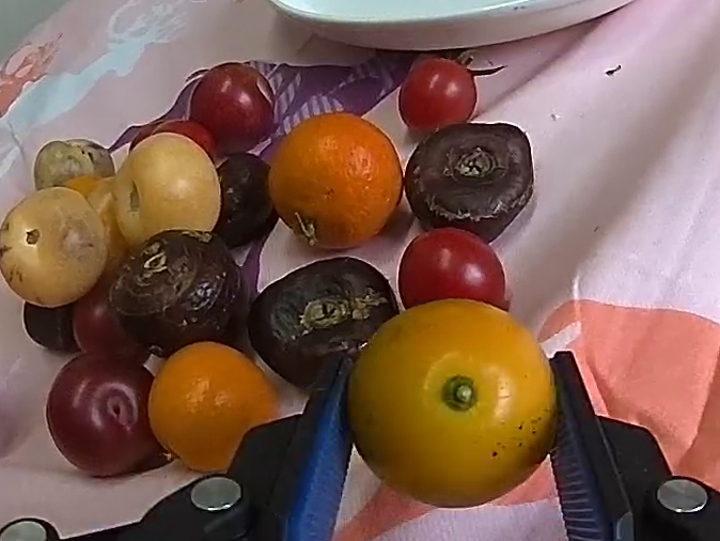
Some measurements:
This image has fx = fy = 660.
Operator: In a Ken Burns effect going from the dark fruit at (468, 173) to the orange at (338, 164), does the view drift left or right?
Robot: left
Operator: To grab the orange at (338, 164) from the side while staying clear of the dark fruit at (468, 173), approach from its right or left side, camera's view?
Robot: left
